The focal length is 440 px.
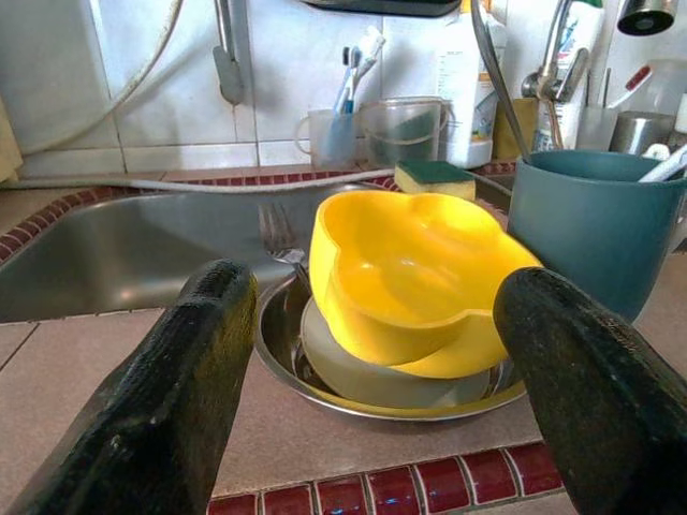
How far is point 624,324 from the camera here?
0.074 meters

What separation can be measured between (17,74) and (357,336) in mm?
644

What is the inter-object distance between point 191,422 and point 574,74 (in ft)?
2.415

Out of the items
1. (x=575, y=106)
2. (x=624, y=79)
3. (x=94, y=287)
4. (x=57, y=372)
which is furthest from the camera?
(x=624, y=79)

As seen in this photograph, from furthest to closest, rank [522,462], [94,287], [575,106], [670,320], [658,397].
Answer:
[575,106]
[94,287]
[670,320]
[522,462]
[658,397]

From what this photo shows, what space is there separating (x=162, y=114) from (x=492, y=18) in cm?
46.9

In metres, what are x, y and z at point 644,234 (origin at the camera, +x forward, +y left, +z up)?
(0.209, -0.144, 0.009)

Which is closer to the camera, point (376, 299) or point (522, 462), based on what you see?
point (522, 462)

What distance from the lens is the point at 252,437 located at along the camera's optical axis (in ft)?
0.618

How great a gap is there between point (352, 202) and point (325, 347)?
78mm

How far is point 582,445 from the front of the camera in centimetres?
7.1

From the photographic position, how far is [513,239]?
9.13 inches

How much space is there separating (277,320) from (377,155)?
0.404 metres

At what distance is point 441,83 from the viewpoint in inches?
24.38

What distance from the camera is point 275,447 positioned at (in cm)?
18.3

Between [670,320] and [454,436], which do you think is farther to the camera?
[670,320]

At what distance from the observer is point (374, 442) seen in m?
0.185

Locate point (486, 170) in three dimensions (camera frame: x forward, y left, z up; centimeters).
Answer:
(65.5, -21.0, 12.7)

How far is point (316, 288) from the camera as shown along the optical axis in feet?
0.628

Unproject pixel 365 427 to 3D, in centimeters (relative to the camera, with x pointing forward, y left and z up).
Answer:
(19.2, -0.8, -7.7)

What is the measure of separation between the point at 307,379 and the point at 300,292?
0.227ft

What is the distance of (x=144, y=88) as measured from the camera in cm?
59.1

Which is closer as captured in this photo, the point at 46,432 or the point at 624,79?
the point at 46,432
